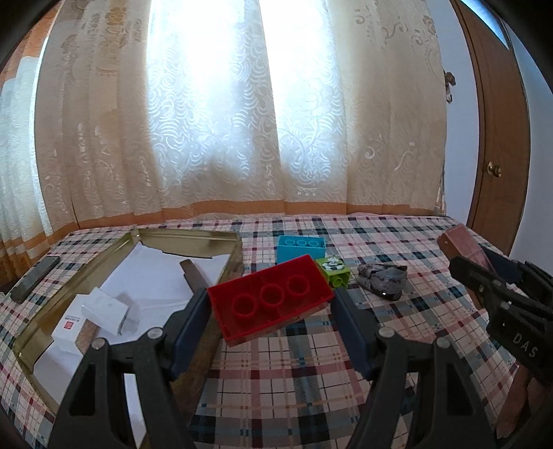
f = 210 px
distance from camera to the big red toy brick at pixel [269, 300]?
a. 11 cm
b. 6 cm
a
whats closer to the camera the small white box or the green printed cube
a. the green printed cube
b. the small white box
b
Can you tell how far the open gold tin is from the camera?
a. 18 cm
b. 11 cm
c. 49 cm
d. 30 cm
d
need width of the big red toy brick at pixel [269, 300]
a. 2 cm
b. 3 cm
b
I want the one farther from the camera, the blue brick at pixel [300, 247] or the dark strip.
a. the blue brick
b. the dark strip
a
